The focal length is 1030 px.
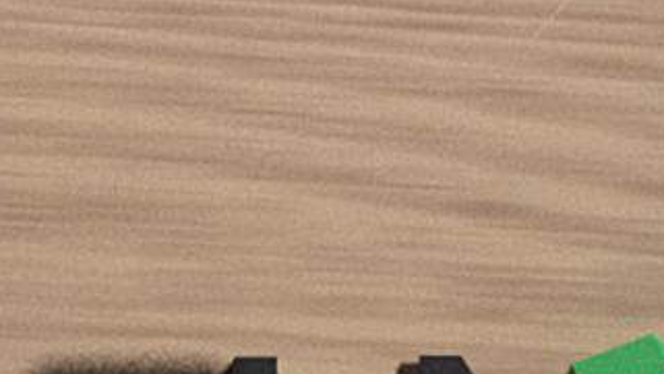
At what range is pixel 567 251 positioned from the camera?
175 millimetres

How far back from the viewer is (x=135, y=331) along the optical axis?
0.182 m

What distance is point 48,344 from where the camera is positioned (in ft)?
0.602

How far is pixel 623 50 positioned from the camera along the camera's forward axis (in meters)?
0.164

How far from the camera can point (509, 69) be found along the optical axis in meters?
0.165

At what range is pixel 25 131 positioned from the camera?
0.171 meters

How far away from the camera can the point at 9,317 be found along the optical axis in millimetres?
182

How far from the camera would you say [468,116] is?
16.8cm

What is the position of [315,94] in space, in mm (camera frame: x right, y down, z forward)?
(-3, -15, 167)

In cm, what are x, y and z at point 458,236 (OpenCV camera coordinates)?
(2.1, 0.8, 17.5)

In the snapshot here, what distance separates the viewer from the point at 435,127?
16.9 cm
